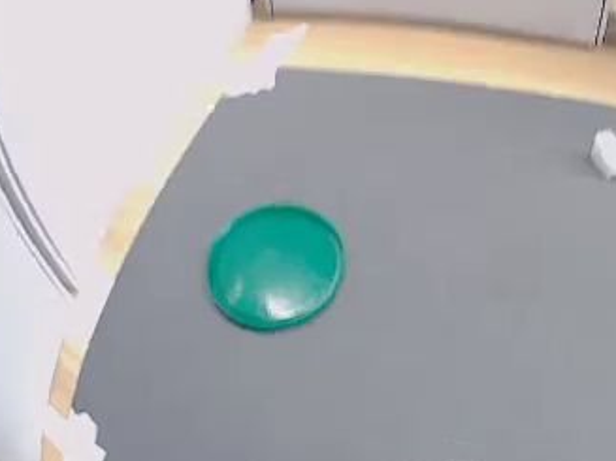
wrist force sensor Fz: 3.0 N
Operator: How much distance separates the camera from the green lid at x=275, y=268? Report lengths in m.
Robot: 0.313 m
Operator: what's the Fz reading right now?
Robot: 3.0 N
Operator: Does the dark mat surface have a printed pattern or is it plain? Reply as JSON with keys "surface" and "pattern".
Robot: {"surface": "mat", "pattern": "plain"}
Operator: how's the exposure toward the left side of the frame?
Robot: overexposed, washed out
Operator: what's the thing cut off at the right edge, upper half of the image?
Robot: a small white object, not clear what
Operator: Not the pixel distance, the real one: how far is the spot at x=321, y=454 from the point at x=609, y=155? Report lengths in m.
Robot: 0.264 m
